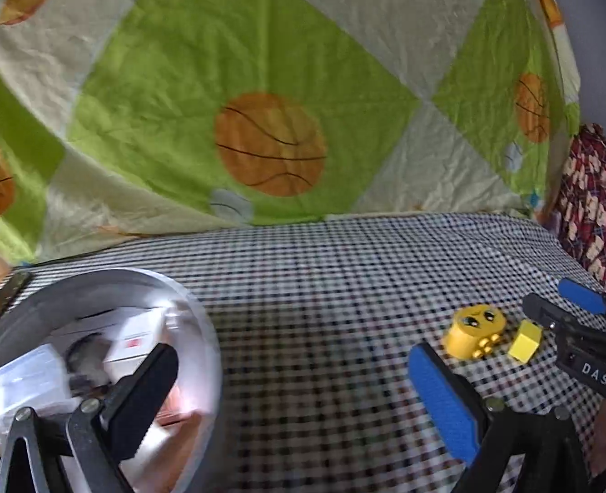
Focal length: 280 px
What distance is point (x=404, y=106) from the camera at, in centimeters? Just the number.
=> 36.4
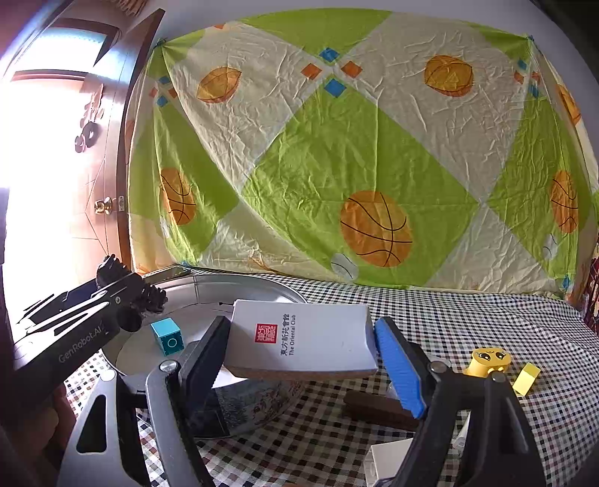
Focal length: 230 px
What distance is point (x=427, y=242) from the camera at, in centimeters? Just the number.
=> 42.9
